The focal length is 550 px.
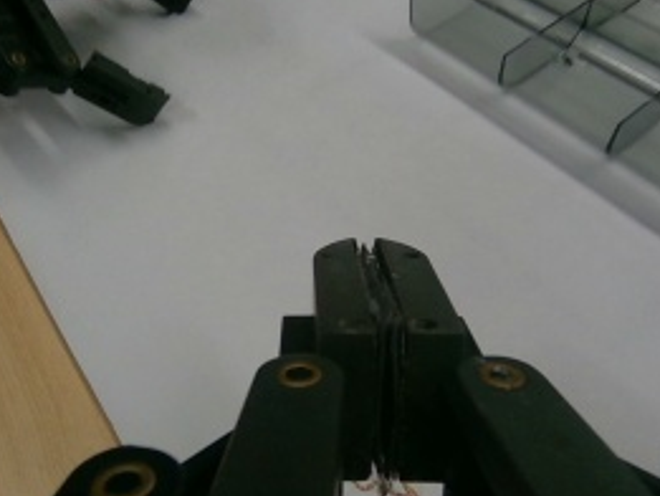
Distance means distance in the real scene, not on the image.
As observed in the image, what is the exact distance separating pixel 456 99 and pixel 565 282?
0.107 meters

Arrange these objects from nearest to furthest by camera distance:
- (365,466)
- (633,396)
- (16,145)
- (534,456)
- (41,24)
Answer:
(534,456) < (365,466) < (633,396) < (41,24) < (16,145)

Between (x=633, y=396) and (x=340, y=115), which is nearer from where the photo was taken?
(x=633, y=396)

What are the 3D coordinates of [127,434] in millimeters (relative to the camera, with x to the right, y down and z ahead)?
(-73, 67, 194)

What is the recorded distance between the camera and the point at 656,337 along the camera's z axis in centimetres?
19.5

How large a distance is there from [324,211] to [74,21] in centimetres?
22.2

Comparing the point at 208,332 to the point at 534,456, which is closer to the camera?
the point at 534,456

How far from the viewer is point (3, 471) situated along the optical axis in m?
0.205

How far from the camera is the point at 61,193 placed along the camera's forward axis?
0.851 feet

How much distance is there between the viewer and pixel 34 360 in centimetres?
22.9

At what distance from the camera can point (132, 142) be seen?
274 millimetres

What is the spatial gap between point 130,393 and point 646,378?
0.600 feet

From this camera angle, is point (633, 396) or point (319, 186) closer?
point (633, 396)

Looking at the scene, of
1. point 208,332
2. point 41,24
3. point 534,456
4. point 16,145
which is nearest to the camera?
point 534,456

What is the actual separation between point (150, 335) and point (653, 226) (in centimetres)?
20.4

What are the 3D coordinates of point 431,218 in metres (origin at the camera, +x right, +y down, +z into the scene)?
(0.042, -0.012, 0.232)

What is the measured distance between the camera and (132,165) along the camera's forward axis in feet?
0.872

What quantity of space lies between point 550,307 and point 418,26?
16.0 cm

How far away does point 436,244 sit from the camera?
22.5 centimetres

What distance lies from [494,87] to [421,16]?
51mm

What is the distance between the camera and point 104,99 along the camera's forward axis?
0.260m

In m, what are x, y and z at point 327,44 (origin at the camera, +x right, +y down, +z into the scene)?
(-0.002, -0.112, 0.303)

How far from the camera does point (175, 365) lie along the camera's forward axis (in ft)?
0.678
